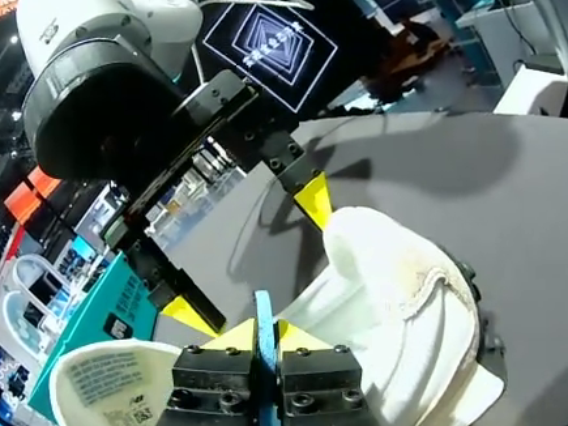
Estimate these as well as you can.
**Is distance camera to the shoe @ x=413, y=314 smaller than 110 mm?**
yes

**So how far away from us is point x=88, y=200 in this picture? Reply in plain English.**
Point x=88, y=200 has a depth from the camera of 5502 mm.

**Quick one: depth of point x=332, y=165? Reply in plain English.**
The camera is separated from point x=332, y=165 by 460 mm.

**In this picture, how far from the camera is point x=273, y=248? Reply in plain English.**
Point x=273, y=248 has a depth from the camera of 389 mm.

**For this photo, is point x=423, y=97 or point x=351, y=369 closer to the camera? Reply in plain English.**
Of point x=423, y=97 and point x=351, y=369, the shallower in depth is point x=351, y=369.

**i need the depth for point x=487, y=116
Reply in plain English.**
The distance between the lens and point x=487, y=116 is 245 mm.

